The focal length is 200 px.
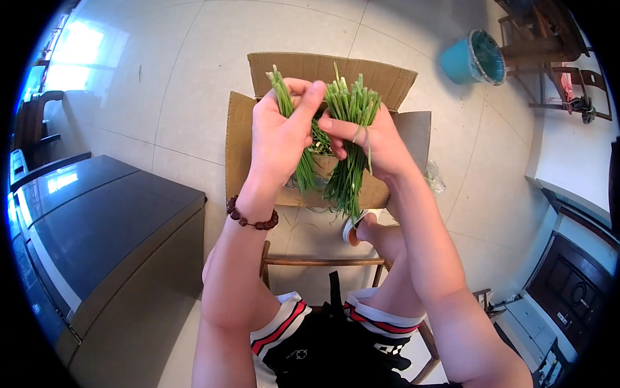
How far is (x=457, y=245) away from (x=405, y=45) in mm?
1122

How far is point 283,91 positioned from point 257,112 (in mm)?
37

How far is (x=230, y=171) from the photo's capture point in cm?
37.1

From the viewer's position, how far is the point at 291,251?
3.056ft

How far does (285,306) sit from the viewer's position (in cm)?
40.5

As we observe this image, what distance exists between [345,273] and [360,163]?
0.975m

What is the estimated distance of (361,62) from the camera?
1.107ft

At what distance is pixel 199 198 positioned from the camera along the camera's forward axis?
2.499ft

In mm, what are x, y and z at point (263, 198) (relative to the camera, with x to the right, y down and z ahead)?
(-52, 5, 221)

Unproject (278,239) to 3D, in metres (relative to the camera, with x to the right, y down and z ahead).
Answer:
(-0.146, 0.210, 0.911)

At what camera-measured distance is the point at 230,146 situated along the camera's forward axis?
35.9 cm

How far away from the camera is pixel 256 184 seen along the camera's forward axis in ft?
0.710

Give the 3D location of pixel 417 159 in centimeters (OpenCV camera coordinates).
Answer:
(24.6, -7.9, 41.1)

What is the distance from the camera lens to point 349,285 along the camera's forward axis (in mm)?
1091

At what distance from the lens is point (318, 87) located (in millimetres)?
193

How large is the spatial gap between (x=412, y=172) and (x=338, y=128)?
0.107 meters
